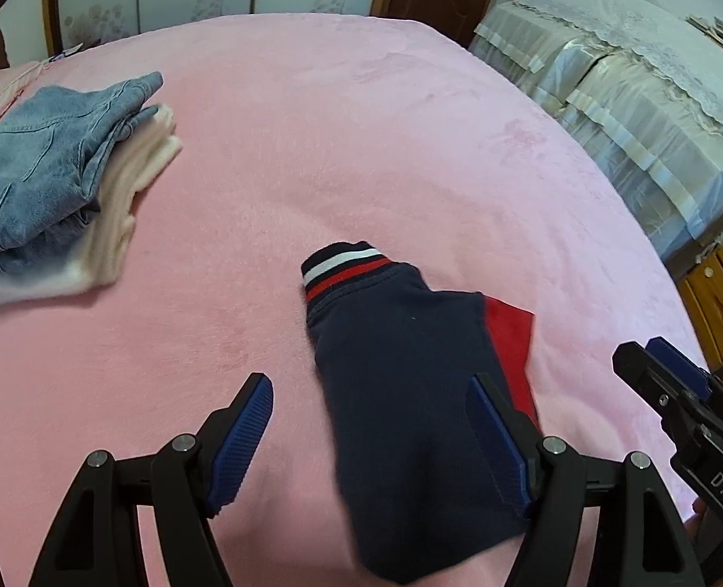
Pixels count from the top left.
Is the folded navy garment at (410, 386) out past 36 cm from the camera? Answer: No.
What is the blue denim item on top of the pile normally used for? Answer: Wearing as clothing.
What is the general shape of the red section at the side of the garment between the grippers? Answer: It is a narrow, roughly four-sided strip that tapers toward the bottom.
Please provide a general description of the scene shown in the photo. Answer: A folded dark navy garment with red details lies on a soft pink surface that resembles a bed, with black gripper jaws visible in the foreground. A stack of folded clothing, including a denim item, rests on the left. Furniture draped with a pale, lace-trimmed cover stands in the background on the right.
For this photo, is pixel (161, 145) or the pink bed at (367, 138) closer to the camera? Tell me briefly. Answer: It looks like pixel (161, 145) is nearer.
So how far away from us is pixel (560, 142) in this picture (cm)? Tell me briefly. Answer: It's 50.5 cm away.
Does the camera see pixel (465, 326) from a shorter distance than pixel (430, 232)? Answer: Yes.
